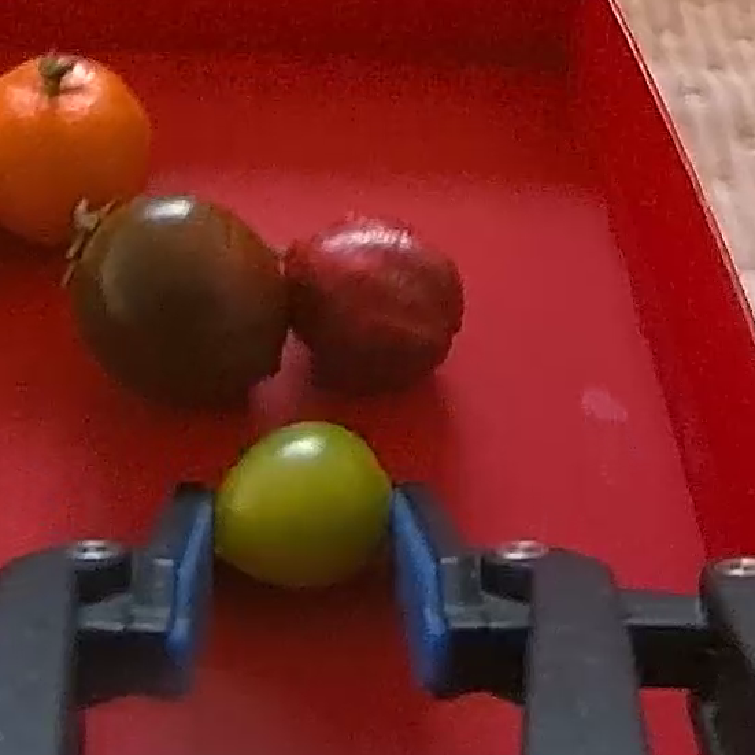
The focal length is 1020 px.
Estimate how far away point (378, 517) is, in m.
0.15
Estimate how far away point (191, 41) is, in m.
0.26
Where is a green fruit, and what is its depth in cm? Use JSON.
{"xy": [306, 495], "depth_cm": 14.4}
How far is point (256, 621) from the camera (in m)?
0.16
